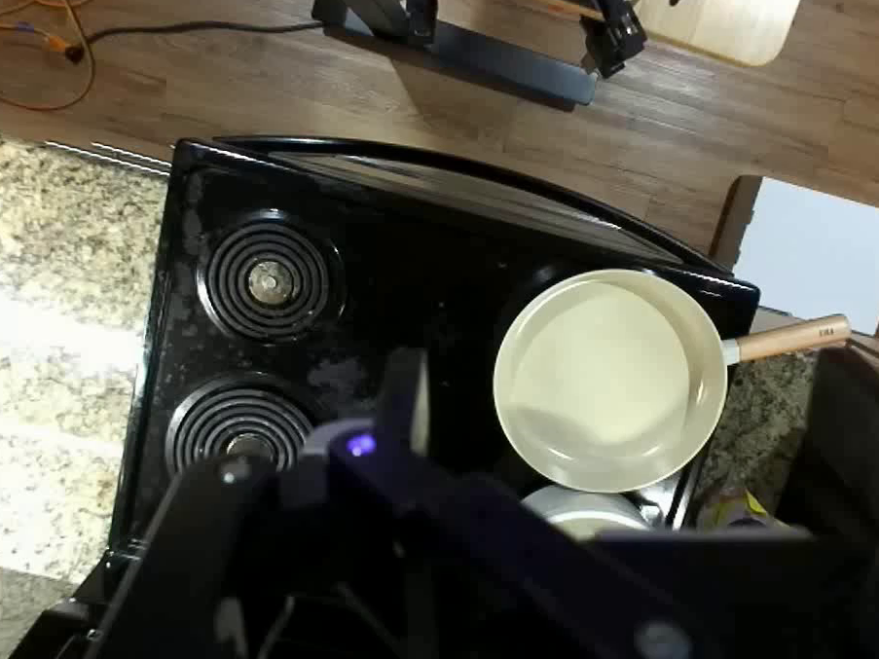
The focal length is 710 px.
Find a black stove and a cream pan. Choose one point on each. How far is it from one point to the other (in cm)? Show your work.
Black stove: at (408, 249), depth ≈ 79.0 cm
Cream pan: at (606, 377), depth ≈ 83.0 cm
Gap across the image ≈ 26.9 cm
Depth gap = 83.0 − 79.0 = 4.0 cm
Distance = √(gap across the image² + depth gap²) = √(26.9² + 4.0²) = 27.2 cm
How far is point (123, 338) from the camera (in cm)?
86.5
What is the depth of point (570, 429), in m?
0.84
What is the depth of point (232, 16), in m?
1.97
